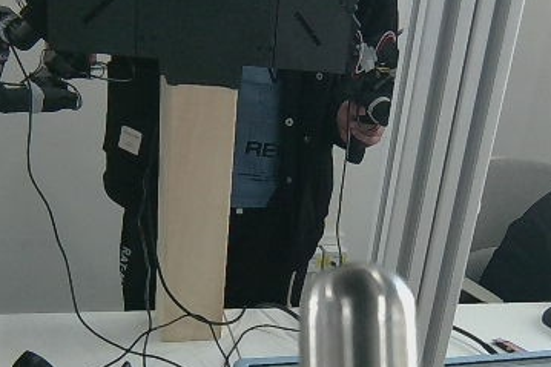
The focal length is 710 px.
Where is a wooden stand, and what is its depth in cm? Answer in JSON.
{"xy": [198, 114], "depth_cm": 99.3}
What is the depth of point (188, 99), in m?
0.98
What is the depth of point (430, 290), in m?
0.47
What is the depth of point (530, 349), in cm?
125.2
